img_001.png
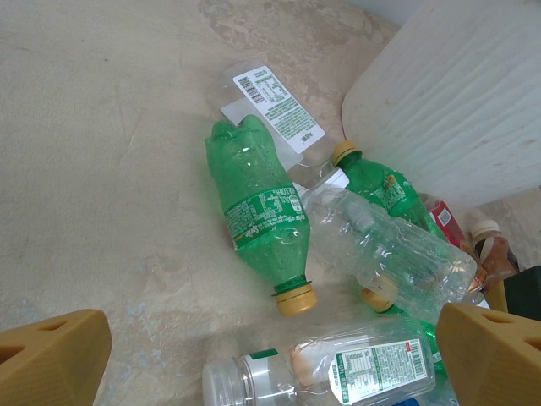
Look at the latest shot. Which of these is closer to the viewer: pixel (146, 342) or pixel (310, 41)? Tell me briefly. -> Should be pixel (146, 342).
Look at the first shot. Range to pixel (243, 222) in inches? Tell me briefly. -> The camera is 9.7 inches from pixel (243, 222).
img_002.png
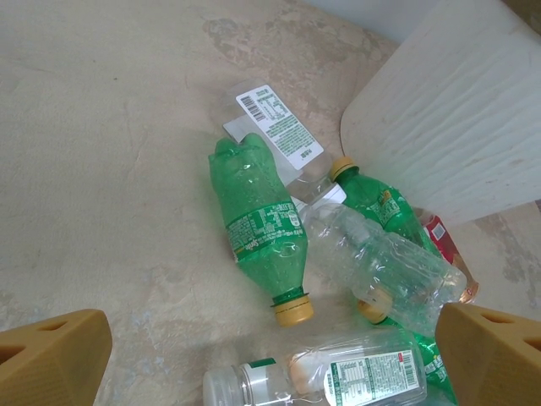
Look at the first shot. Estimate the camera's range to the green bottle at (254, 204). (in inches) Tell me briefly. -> I'd say 9.4 inches.
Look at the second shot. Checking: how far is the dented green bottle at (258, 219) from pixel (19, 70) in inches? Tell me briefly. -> 9.2 inches
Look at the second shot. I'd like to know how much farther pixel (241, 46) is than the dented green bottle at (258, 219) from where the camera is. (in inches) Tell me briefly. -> I'd say 6.6 inches.
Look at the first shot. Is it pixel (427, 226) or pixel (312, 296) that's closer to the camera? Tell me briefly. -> The nearer one is pixel (312, 296).
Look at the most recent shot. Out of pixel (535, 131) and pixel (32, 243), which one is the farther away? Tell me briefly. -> Farther: pixel (535, 131)
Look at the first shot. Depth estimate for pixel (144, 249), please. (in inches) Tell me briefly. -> 9.6 inches from the camera.
